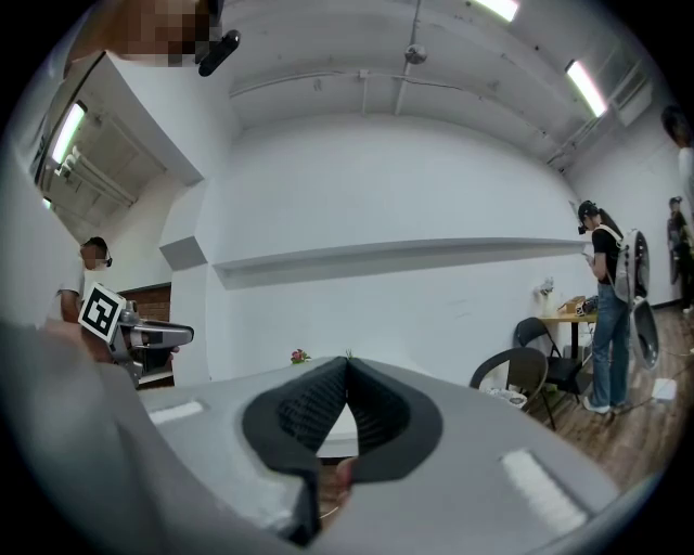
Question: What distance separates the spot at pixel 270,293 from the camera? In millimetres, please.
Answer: 1050 millimetres.

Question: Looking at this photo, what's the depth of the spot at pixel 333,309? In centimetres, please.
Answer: 103.6 centimetres.

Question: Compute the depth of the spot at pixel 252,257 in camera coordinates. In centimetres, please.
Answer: 94.3 centimetres.

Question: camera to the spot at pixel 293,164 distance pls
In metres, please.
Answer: 1.133 metres.

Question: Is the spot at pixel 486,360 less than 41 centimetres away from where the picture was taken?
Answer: No.

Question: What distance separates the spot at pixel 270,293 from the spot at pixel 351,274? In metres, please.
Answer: 0.568 metres.

